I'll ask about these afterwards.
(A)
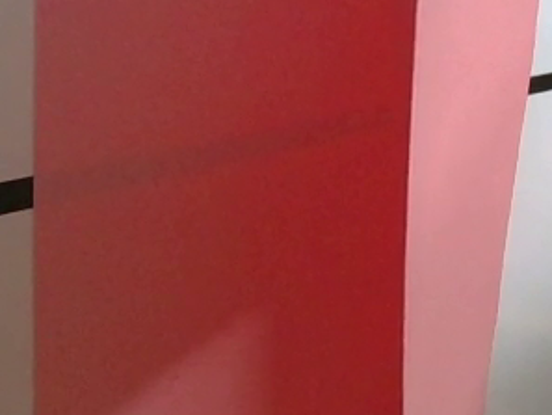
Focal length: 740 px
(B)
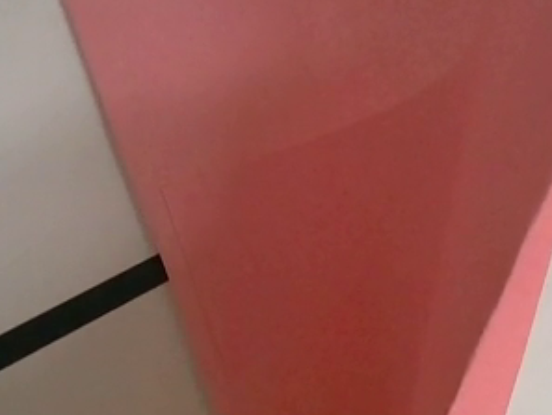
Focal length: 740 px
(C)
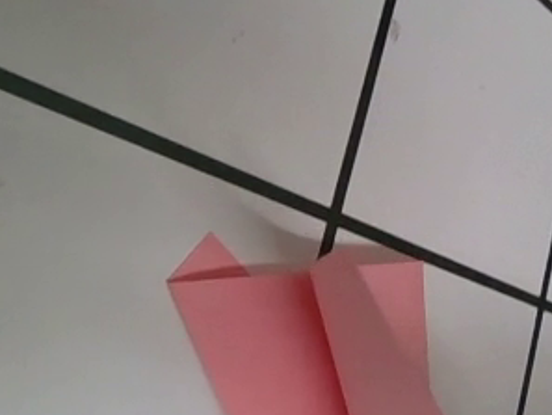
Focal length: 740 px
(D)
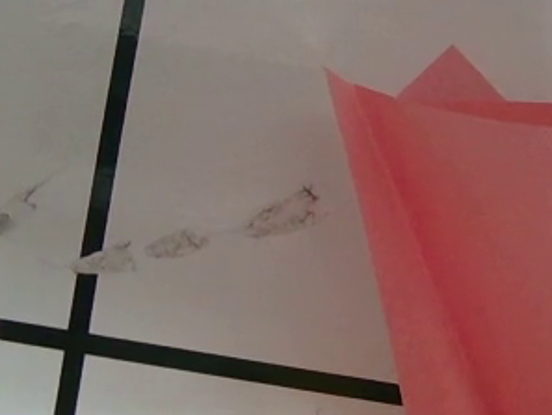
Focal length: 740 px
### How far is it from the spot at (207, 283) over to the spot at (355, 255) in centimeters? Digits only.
2.8

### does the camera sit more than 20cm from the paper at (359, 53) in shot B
No.

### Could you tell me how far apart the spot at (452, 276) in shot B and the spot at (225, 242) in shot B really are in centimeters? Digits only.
3.8

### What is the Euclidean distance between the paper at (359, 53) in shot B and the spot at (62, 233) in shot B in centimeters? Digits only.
5.3

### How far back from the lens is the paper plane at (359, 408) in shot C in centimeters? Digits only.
18.4

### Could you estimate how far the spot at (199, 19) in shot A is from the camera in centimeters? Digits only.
10.8

